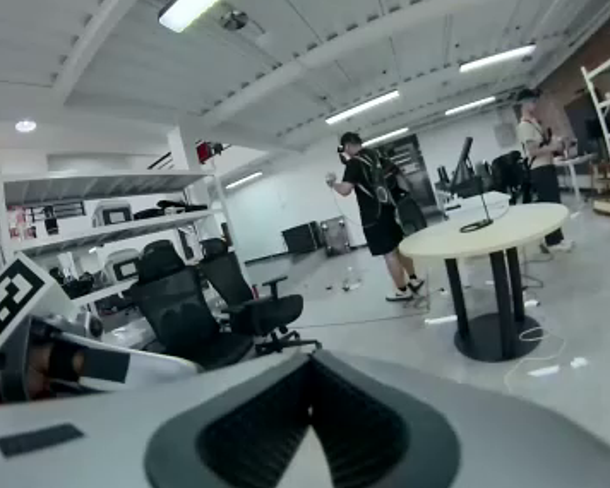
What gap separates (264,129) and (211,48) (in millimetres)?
2493

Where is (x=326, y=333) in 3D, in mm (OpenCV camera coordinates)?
(197, 838, 2355)

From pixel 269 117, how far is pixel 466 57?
3.47 metres

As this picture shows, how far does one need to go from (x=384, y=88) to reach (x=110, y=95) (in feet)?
13.34

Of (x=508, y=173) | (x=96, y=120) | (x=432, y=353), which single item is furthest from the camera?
(x=508, y=173)

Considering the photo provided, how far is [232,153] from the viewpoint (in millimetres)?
5386

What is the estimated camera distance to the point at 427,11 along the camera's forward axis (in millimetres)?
1845

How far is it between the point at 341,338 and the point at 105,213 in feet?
7.11

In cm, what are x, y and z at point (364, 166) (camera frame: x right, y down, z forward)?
(52.9, -68.9, 220.3)

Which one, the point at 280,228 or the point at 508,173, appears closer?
the point at 508,173

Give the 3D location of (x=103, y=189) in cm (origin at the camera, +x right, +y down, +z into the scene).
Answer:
(-177.0, -45.7, 191.6)

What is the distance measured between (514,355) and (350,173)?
1.86 metres

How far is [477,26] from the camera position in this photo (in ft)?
7.54

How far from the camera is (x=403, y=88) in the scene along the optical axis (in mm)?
3859

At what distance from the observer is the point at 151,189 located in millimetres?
2443

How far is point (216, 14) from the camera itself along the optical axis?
5.262 feet

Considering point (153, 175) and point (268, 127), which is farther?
point (268, 127)

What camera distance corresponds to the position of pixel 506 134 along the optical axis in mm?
4598

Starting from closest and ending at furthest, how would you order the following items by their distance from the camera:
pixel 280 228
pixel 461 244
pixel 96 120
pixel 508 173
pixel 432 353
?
pixel 461 244, pixel 432 353, pixel 96 120, pixel 508 173, pixel 280 228

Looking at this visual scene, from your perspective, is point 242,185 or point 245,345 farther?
point 242,185

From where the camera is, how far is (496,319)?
1517 mm

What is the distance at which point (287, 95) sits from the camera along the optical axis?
339.3 centimetres

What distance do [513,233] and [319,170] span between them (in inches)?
185.32
